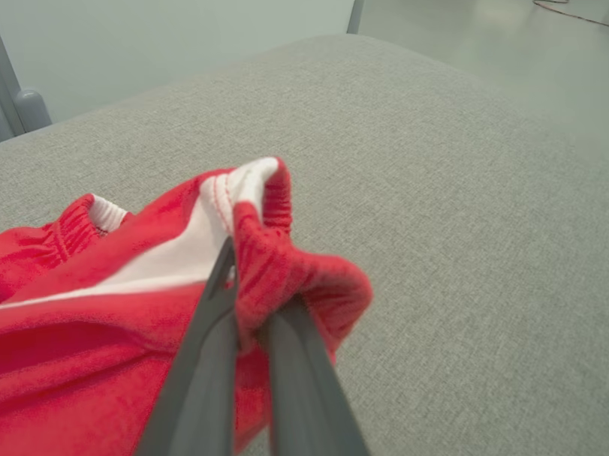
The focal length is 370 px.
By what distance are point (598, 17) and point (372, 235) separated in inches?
99.79

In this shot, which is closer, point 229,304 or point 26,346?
point 229,304

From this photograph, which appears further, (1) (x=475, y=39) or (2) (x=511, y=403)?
(1) (x=475, y=39)

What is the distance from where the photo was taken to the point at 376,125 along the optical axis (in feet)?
1.054

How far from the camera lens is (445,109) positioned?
1.208 ft

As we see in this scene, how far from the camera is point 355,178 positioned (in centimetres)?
26.4

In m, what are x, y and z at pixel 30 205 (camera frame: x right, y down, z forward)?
(-0.163, -0.014, 0.194)

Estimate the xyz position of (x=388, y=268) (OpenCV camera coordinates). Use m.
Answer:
(0.046, 0.023, 0.216)

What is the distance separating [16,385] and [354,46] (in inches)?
18.60

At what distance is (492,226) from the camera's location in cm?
26.4

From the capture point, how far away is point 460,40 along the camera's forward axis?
1.501 meters

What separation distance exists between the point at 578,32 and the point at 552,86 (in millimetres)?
785

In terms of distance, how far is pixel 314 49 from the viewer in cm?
43.7

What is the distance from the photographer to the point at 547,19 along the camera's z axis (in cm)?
191.7

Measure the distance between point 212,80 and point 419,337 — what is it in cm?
28.9

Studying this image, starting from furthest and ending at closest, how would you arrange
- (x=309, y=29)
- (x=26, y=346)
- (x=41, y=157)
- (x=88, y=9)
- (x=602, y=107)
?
1. (x=602, y=107)
2. (x=309, y=29)
3. (x=88, y=9)
4. (x=41, y=157)
5. (x=26, y=346)

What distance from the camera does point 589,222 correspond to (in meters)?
0.291

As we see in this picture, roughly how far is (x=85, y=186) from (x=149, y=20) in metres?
0.507

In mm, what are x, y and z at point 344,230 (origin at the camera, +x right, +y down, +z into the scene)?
(23, 2, 227)

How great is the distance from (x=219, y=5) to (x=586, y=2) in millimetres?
2462

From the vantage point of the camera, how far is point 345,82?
14.56 inches

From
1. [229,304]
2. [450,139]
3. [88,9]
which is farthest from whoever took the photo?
[88,9]
